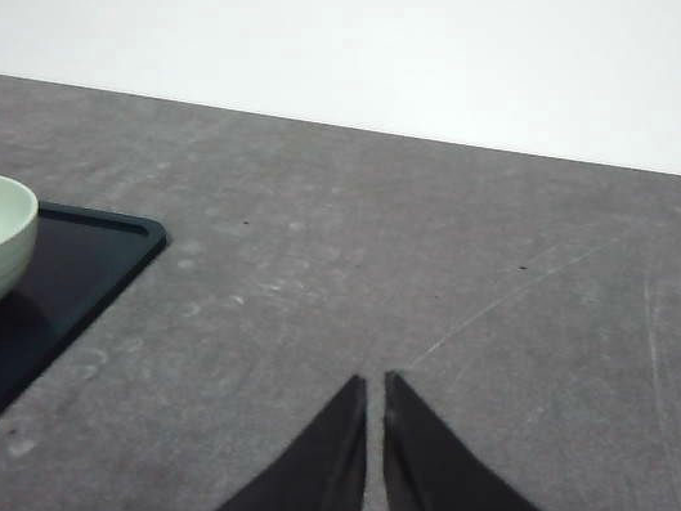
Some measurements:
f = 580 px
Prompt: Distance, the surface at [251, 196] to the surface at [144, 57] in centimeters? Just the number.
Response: 32.5

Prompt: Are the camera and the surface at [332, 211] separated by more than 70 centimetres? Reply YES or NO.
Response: NO

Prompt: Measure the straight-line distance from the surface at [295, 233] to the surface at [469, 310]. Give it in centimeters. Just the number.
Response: 15.7

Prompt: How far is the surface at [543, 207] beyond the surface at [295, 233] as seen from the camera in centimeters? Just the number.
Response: 9.0

